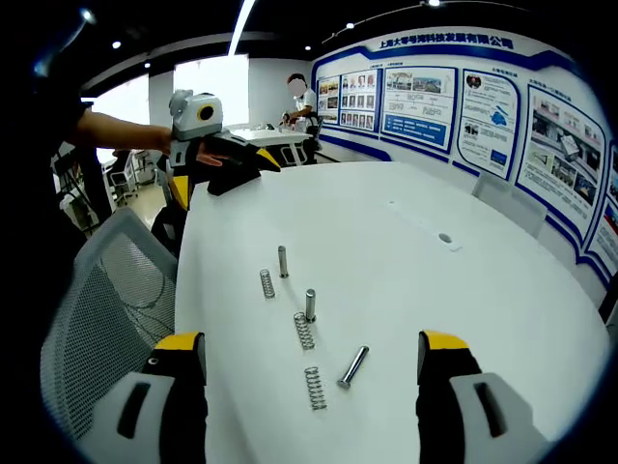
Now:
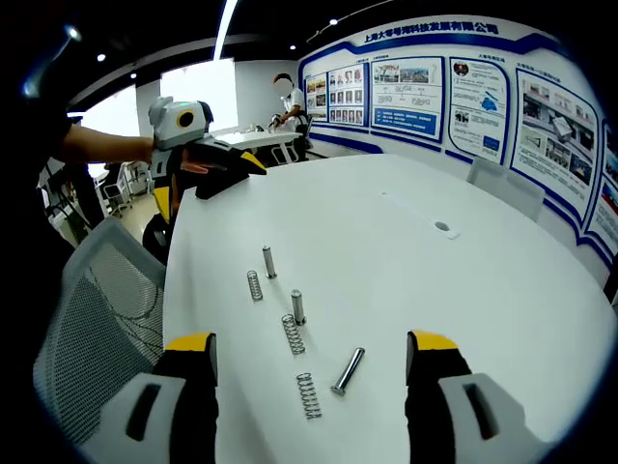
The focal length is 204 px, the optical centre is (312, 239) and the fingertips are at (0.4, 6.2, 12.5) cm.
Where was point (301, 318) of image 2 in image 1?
[312, 316]
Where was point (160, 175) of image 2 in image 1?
[179, 164]
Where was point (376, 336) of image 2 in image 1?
[380, 336]
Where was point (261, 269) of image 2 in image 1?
[273, 268]
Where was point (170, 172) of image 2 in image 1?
[188, 162]
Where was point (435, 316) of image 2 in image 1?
[437, 321]
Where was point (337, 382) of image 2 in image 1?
[343, 376]
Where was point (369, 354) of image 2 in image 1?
[372, 352]
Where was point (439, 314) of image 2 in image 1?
[440, 319]
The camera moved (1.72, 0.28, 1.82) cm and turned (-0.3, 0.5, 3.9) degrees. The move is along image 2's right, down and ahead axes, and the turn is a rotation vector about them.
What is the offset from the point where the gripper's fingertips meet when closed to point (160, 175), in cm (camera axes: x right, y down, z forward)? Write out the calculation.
Same point in image 1: (179, 164)
Lens distortion: too large to triangulate
Depth by eye ≈ 19.3 cm
Right of the camera ≈ -18.8 cm
Down from the camera ≈ -7.9 cm
From the fingertips = (right, down, depth) - fingertips = (-18.8, -7.9, 19.3) - (0.4, 6.2, 12.5) = (-19.2, -14.1, 6.8) cm
Between the fingers? no
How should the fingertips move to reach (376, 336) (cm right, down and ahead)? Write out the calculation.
Same point in image 1: (380, 336)
Lens distortion: too large to triangulate
Depth by eye ≈ 22.0 cm
Right of the camera ≈ 7.7 cm
Down from the camera ≈ 11.9 cm
From the fingertips = (right, down, depth) - fingertips = (7.7, 11.9, 22.0) - (0.4, 6.2, 12.5) = (7.3, 5.7, 9.5) cm
Between the fingers? no
